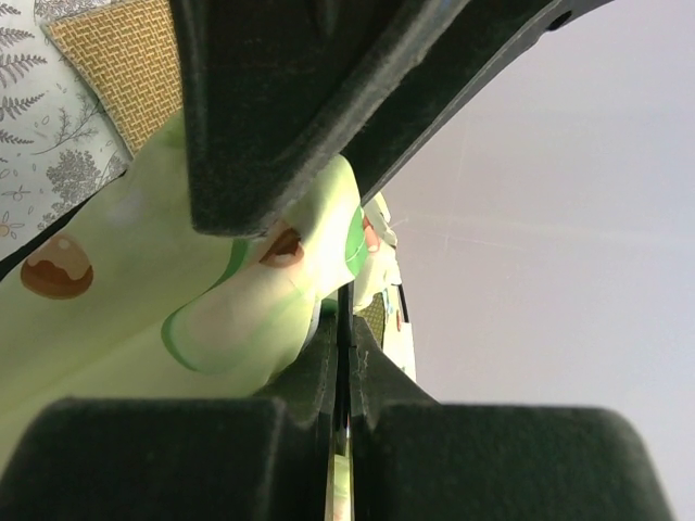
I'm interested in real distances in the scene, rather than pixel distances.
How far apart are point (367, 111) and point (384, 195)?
70.3cm

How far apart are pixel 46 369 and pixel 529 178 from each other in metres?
0.668

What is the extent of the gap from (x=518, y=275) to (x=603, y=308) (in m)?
0.120

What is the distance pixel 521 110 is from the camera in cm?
67.4

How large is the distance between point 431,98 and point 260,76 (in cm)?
4.3

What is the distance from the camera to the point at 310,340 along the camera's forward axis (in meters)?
0.110

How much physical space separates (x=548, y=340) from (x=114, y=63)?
0.631 metres

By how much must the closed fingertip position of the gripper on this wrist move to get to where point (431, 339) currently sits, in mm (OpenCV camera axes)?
(136, 99, 537)

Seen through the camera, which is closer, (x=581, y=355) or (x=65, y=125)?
(x=65, y=125)

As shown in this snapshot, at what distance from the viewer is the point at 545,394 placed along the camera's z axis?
1.980 ft

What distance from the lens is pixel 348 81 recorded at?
0.205 feet

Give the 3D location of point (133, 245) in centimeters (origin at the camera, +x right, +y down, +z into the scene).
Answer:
(-6.1, -0.6, 12.0)

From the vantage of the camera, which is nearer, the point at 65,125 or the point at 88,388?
the point at 88,388

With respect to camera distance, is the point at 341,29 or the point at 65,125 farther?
the point at 65,125

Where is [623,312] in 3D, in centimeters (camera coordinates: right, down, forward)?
(37.6, 6.4, 57.6)

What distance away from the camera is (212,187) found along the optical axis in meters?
0.070

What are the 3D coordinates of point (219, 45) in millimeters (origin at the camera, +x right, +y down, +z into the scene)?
(-20, -34, 66)

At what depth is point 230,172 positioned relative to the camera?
70 mm

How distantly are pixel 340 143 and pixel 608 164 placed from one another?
0.671 m

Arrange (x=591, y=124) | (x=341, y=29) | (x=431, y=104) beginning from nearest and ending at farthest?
(x=341, y=29), (x=431, y=104), (x=591, y=124)

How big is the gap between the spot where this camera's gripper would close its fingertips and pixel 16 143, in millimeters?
376

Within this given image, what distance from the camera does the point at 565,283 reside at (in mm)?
613

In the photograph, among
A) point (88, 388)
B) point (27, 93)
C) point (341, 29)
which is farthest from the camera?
point (27, 93)

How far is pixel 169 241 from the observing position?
0.120 meters

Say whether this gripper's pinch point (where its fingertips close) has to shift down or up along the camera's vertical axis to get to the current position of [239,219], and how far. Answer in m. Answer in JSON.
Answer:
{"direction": "up", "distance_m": 0.027}

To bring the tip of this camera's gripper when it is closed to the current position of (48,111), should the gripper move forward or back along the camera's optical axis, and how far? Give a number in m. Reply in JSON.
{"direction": "forward", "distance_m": 0.230}

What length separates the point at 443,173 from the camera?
2.350ft
